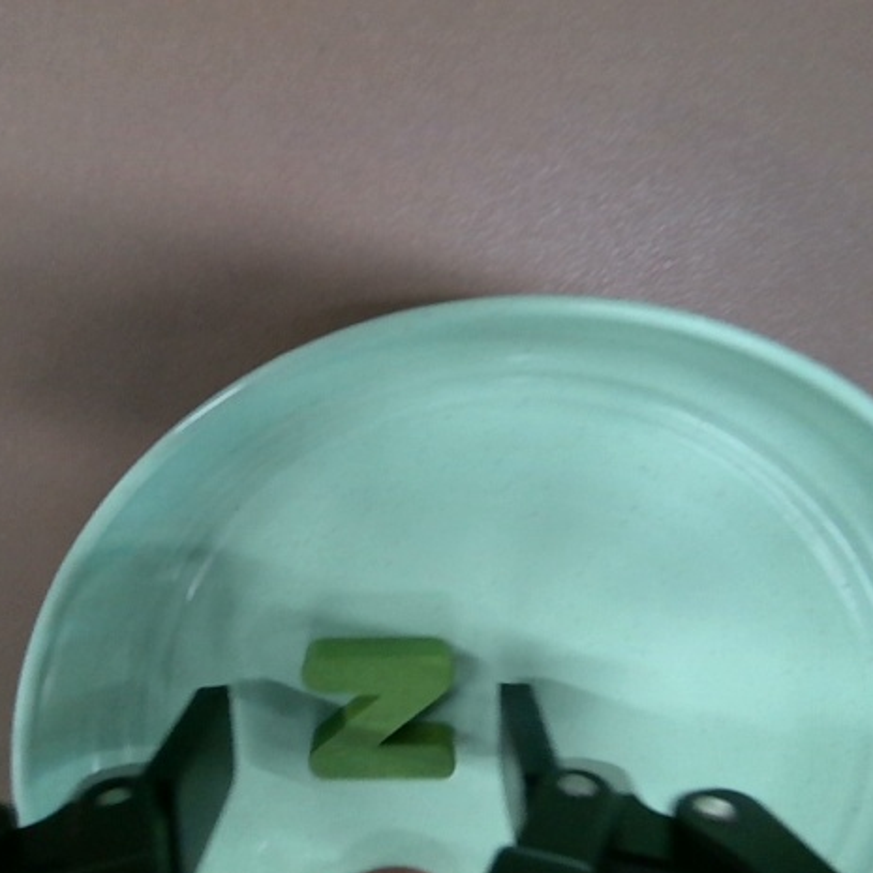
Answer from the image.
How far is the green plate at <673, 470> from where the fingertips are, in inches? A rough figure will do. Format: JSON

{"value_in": 3}

